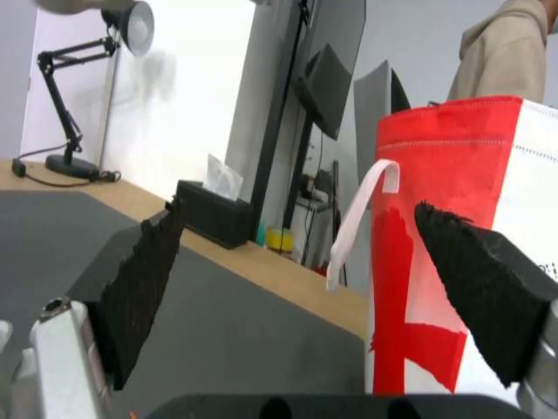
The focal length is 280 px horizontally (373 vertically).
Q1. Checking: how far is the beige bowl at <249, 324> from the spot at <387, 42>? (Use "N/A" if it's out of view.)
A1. N/A

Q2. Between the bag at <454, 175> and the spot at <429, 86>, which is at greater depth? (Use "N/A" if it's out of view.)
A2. The spot at <429, 86>

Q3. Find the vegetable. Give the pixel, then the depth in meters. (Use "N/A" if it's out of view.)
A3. N/A

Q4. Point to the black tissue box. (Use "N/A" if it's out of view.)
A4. <215, 212>

